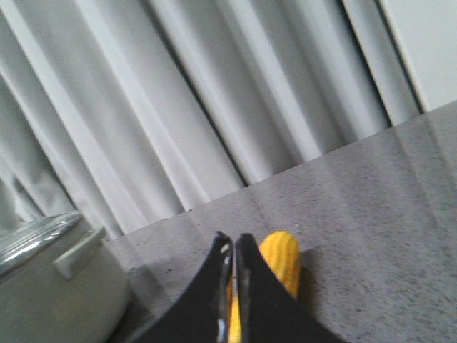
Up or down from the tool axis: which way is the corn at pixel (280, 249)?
down
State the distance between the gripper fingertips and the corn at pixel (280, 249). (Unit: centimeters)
22.7
